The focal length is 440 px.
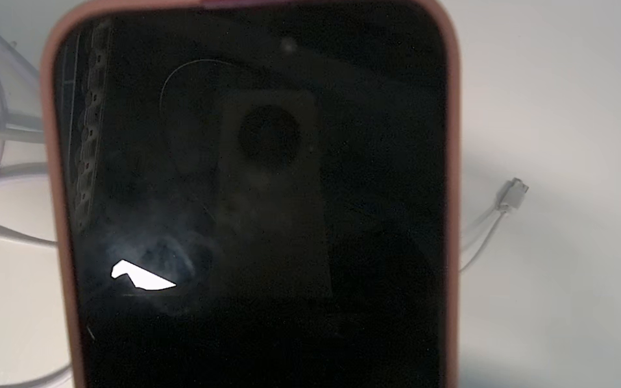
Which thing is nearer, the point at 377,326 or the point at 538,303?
the point at 377,326

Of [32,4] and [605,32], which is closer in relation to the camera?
[32,4]

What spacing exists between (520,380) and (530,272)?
62mm

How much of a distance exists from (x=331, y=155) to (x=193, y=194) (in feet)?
0.08

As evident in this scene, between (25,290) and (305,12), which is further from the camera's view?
(25,290)

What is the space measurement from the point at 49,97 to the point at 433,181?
0.215 ft

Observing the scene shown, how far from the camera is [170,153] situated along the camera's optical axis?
7.1cm

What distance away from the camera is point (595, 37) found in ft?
1.09

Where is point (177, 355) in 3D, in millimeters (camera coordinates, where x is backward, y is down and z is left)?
(-76, 27, 24)

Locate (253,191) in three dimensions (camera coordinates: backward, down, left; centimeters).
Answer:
(-7.3, 0.0, 1.0)

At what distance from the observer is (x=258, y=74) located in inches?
2.76

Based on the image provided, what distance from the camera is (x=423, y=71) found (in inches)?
2.83

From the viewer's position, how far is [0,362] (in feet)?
0.58

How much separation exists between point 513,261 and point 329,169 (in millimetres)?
252

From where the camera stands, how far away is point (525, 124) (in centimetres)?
30.1

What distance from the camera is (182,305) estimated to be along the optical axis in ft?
0.25

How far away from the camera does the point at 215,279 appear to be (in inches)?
2.94

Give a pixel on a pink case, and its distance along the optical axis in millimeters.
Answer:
[250, 217], 74 millimeters
